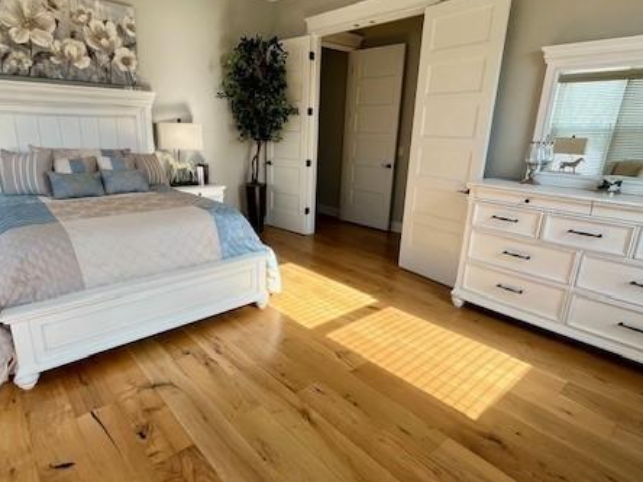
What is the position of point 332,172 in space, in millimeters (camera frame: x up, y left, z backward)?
(1049, -144, -6004)

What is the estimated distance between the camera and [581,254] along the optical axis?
7.95ft

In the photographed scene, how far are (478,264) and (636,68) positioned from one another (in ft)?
4.88

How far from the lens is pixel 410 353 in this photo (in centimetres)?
238

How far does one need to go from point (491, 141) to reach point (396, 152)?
200 cm

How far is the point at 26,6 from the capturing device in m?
3.06

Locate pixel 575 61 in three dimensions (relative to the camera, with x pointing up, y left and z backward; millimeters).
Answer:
(1160, -1629, -2610)

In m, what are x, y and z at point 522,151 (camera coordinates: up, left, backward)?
(0.67, -1.48, -2.99)

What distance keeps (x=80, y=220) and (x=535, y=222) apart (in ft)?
9.10

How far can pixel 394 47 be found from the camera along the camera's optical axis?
190 inches

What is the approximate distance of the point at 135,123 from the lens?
12.4 ft

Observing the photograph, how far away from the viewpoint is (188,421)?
1722mm

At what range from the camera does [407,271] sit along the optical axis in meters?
3.76

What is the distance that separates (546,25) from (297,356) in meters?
2.76

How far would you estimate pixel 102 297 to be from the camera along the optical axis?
6.56 ft

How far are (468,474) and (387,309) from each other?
1.44 m

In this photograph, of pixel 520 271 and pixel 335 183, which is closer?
pixel 520 271

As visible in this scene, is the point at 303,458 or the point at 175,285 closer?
the point at 303,458

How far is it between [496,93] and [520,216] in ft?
3.15

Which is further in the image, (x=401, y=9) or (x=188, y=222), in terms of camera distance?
(x=401, y=9)

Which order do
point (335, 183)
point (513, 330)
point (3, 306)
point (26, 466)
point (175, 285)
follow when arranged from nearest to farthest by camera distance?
point (26, 466), point (3, 306), point (175, 285), point (513, 330), point (335, 183)

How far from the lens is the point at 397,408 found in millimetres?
1903

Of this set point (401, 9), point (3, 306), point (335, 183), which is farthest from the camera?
point (335, 183)
